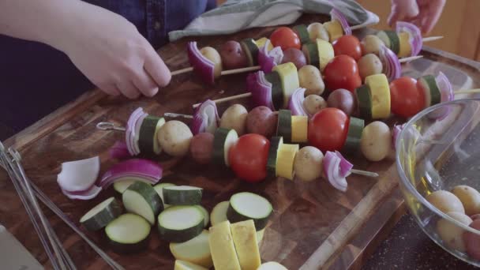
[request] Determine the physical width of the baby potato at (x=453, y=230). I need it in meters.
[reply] ~0.030 meters
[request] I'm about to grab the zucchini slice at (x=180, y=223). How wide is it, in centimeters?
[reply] ~3.9 centimeters
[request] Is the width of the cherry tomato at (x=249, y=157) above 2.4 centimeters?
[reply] yes
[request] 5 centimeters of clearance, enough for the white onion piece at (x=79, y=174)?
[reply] yes
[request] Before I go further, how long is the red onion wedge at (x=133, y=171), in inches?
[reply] ~2.1 inches
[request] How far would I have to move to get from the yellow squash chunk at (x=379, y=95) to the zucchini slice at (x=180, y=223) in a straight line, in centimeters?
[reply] ~24.8 centimeters
